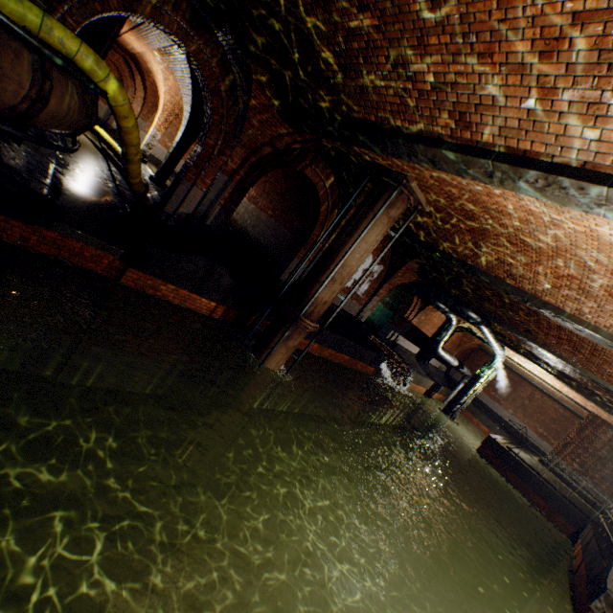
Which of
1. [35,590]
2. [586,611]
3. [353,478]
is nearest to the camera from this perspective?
[35,590]

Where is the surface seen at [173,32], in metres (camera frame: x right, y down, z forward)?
(-3.02, -6.24, 6.97)

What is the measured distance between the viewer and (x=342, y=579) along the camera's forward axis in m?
9.50

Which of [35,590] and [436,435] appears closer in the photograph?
[35,590]

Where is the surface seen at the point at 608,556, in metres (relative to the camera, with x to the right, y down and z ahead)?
(10.37, 8.56, 10.52)

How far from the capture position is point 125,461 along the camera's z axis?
7824 millimetres

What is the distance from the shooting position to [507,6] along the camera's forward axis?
8.79ft

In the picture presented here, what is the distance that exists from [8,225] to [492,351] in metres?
28.5

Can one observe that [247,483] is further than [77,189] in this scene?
Yes

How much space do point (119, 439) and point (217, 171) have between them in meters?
7.78

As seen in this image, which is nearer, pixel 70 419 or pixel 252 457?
pixel 70 419

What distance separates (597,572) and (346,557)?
7277mm

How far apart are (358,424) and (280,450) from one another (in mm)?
7631

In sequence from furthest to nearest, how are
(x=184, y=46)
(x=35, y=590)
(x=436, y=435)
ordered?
(x=436, y=435), (x=184, y=46), (x=35, y=590)

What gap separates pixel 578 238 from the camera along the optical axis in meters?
4.88

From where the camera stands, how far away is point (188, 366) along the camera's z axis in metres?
9.44

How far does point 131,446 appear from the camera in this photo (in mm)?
8156

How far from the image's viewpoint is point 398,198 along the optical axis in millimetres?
7594

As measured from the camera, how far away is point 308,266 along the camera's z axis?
1266 cm

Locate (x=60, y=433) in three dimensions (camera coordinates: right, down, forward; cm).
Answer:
(-571, 295, 712)

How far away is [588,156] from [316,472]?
1332cm

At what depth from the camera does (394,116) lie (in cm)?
486

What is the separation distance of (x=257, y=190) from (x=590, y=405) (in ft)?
70.7
